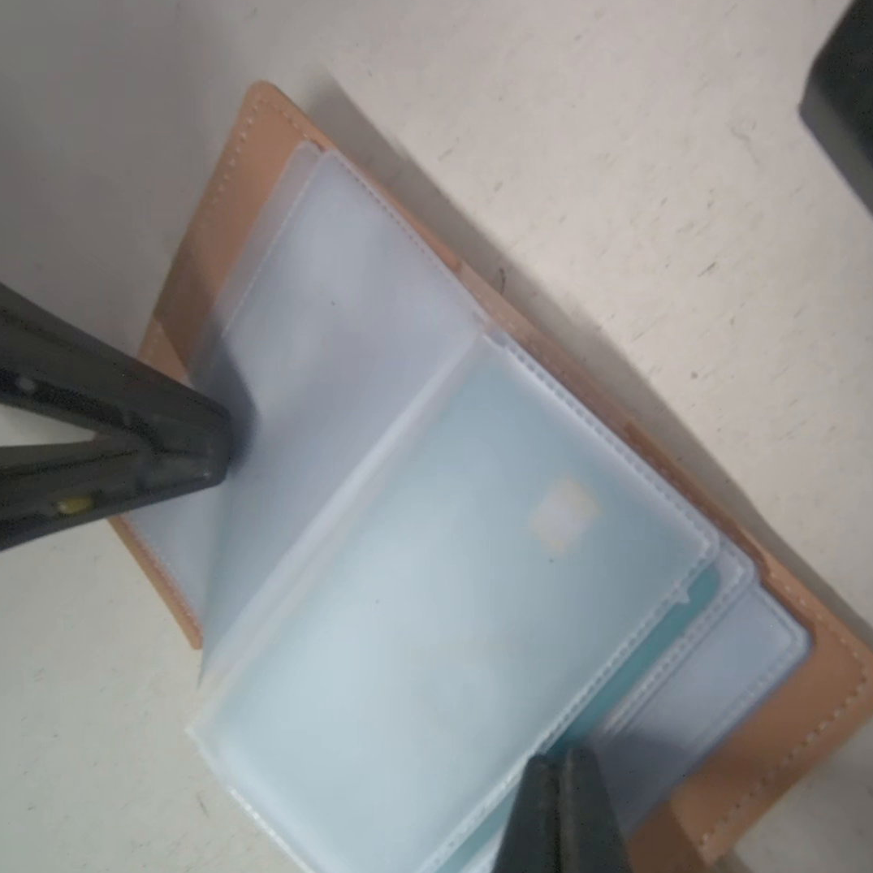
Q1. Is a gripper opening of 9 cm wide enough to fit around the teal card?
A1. Yes.

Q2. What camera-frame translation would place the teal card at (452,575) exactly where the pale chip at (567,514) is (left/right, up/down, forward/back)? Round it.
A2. Right by 2 cm, up by 1 cm and back by 1 cm.

